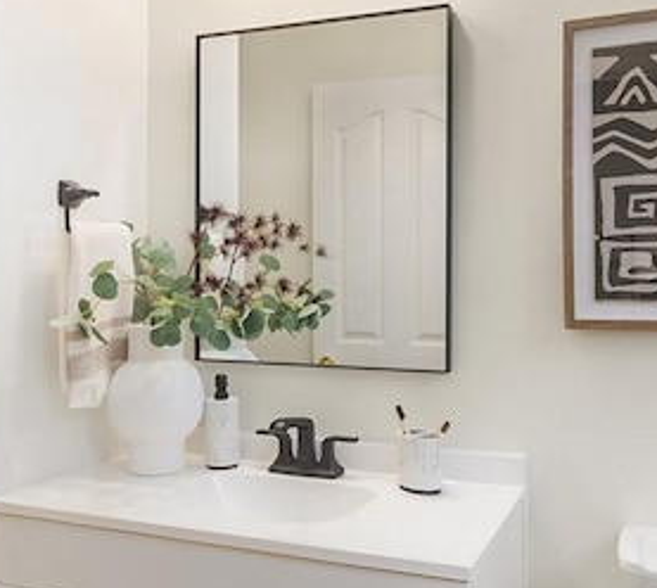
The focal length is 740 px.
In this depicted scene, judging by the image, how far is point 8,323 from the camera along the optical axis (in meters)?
1.55

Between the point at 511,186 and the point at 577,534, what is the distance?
2.43 feet

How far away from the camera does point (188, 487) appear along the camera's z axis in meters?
1.55

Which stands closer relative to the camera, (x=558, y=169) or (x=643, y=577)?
(x=643, y=577)

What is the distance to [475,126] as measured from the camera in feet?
5.28

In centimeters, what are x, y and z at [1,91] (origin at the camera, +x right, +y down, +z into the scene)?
(-63, -38, 155)

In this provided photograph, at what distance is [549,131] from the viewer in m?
1.54

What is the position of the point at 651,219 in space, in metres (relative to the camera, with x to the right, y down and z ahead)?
(0.63, -0.14, 1.42)

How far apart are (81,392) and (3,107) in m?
0.59

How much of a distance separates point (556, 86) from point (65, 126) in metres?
1.06

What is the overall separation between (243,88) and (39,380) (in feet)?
2.68

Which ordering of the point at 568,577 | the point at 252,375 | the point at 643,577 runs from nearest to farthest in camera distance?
the point at 643,577
the point at 568,577
the point at 252,375

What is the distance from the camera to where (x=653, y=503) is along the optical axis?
139cm

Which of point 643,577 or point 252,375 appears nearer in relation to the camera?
point 643,577

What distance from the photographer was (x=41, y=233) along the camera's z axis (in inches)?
64.7

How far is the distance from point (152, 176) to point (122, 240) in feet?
1.09

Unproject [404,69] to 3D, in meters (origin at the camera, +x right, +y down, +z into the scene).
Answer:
(0.17, -0.47, 1.65)

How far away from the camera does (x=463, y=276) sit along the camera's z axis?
1596mm

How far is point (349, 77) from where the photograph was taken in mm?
1703

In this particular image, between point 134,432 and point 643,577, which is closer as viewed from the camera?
point 643,577

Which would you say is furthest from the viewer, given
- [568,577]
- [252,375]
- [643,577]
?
[252,375]

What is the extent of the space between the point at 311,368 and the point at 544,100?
78 cm

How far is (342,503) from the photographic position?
58.8 inches
